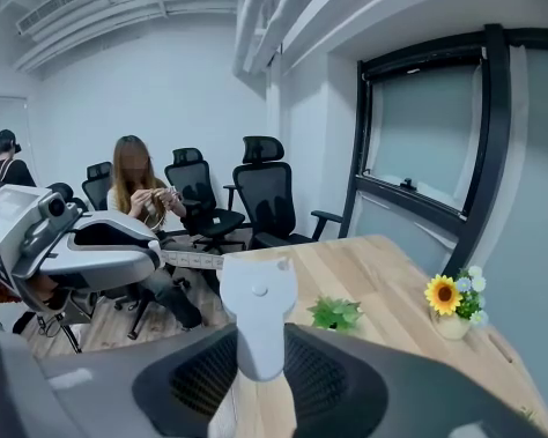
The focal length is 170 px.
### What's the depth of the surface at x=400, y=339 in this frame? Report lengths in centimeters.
32.1 centimeters

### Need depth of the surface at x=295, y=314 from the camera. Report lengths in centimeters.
40.3 centimeters

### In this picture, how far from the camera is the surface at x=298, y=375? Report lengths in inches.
3.0 inches

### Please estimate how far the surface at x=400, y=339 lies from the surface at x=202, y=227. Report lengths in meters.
1.588 meters

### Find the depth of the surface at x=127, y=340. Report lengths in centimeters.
80.8 centimeters

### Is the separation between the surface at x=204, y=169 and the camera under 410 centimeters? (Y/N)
Y

